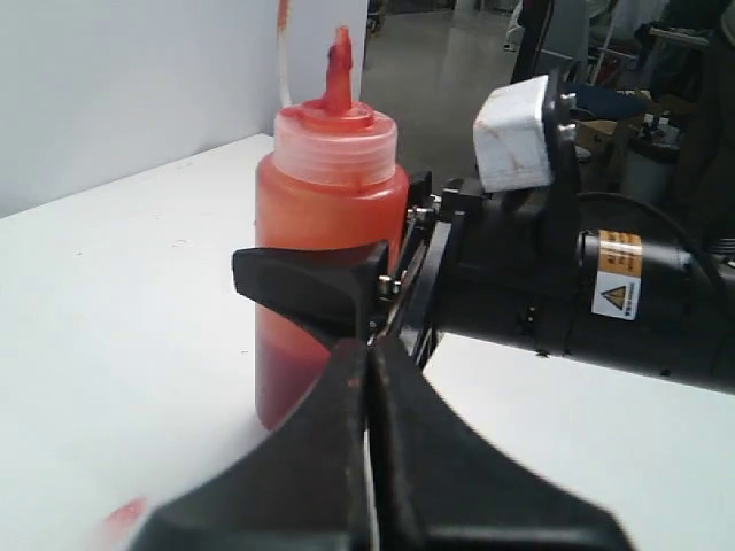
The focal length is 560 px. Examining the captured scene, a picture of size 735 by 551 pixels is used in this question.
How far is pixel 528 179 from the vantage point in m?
0.204

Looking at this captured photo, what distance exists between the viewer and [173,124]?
596 millimetres

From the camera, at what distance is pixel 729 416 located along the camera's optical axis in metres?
0.396

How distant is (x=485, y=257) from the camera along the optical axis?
215mm

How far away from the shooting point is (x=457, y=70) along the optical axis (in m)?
5.265

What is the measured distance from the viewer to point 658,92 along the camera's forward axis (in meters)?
3.871

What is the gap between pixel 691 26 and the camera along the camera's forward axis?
3.671 m

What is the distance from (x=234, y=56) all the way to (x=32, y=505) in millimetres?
495

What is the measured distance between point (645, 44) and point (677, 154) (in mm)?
1301

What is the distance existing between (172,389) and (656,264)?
0.268 meters

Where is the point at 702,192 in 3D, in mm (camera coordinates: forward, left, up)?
(2576, -1516, 262)

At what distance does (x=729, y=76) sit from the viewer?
2.421 meters

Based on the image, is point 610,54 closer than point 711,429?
No

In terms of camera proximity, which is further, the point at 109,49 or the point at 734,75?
the point at 734,75

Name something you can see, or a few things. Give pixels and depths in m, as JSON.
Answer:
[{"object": "bottle", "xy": [327, 219], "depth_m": 0.218}]

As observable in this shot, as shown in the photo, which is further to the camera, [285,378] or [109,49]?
[109,49]

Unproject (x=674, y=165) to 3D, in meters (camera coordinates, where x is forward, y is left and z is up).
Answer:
(3.072, -1.660, 0.454)

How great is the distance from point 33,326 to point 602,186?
356.2cm
